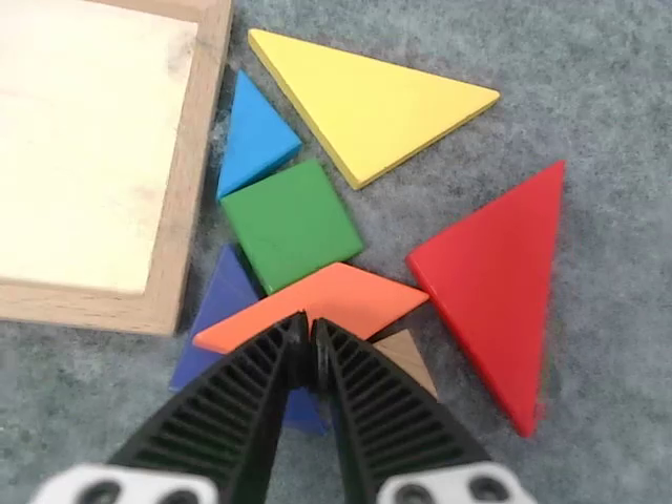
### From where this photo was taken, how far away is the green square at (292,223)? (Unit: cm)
Approximately 14.7 cm.

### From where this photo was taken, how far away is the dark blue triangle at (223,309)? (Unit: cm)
Approximately 13.8 cm.

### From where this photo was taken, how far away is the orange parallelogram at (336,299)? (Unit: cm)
Approximately 14.0 cm.

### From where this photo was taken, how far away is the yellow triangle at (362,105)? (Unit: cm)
Approximately 16.5 cm.

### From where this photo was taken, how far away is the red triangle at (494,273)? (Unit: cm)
Approximately 15.3 cm.

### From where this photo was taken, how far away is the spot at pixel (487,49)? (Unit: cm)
Approximately 18.3 cm.

